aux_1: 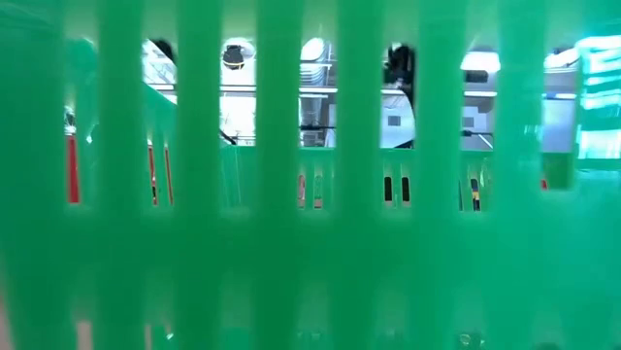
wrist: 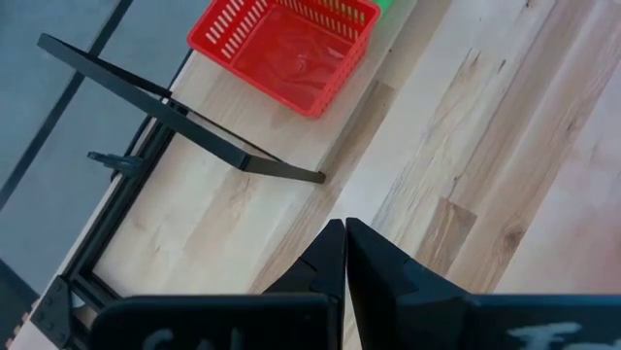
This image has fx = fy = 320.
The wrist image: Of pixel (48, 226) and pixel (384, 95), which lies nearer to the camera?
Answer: Pixel (384, 95).
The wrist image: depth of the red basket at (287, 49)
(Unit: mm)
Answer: 349 millimeters.
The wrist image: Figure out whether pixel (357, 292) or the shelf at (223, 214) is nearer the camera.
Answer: Pixel (357, 292).
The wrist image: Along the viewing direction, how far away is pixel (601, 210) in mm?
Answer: 291 millimeters.
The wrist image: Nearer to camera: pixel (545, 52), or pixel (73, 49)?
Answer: Pixel (73, 49).
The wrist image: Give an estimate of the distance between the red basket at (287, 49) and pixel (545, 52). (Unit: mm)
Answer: 275 millimeters.
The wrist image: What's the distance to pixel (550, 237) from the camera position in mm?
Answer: 296 millimeters.
